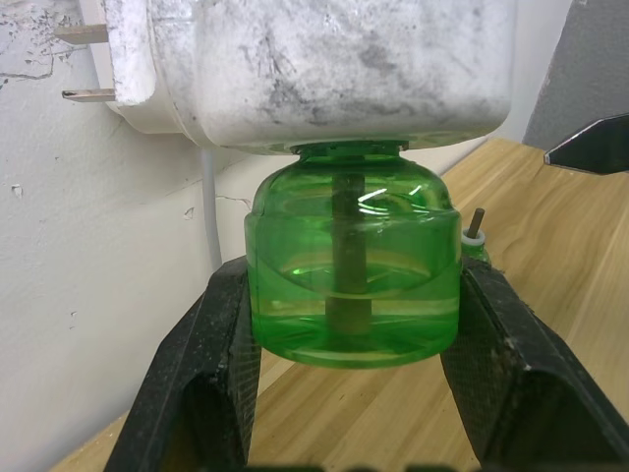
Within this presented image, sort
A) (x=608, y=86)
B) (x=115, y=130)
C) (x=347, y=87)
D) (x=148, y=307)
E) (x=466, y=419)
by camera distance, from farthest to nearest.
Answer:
1. (x=608, y=86)
2. (x=148, y=307)
3. (x=115, y=130)
4. (x=466, y=419)
5. (x=347, y=87)

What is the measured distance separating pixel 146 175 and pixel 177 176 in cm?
1.7

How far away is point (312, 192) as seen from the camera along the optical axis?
0.06 m

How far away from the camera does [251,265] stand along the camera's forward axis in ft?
0.23

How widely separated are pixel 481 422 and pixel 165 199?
188mm

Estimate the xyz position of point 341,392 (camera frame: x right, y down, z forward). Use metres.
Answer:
(0.018, 0.104, 0.255)

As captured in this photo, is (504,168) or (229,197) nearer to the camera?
(229,197)

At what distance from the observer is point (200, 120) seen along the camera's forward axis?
0.06 m

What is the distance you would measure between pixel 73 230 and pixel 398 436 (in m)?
0.21

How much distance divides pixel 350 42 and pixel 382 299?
0.04 meters

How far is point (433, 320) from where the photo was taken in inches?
2.60

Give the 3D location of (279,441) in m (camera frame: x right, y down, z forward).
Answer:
(-0.020, 0.123, 0.231)

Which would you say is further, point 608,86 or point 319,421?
point 608,86

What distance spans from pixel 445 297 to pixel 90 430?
0.850ft

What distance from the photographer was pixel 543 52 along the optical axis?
0.62 meters

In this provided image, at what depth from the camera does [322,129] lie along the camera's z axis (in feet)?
0.18

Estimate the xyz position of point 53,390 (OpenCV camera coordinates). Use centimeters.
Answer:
(-14.1, 8.5, 21.0)

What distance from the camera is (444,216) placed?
0.07 meters

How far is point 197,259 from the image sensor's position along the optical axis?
0.807 ft

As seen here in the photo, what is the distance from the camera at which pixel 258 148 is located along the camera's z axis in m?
0.07

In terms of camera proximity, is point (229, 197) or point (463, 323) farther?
point (229, 197)

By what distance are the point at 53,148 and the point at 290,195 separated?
5.75 inches

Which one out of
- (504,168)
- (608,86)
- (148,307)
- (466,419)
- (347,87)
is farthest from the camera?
(608,86)
